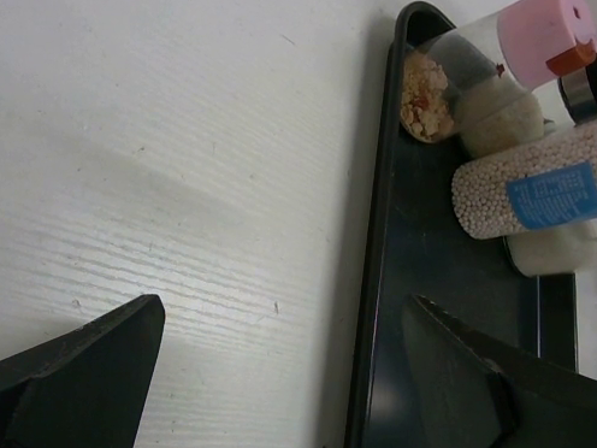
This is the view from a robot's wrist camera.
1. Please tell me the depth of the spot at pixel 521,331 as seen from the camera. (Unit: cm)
36.8
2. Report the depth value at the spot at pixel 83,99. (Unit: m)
0.187
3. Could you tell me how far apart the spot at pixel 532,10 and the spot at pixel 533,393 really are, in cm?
24.2
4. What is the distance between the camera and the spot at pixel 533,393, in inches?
2.7
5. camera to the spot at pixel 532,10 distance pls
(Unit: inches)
9.8
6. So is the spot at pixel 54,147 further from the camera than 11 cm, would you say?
Yep
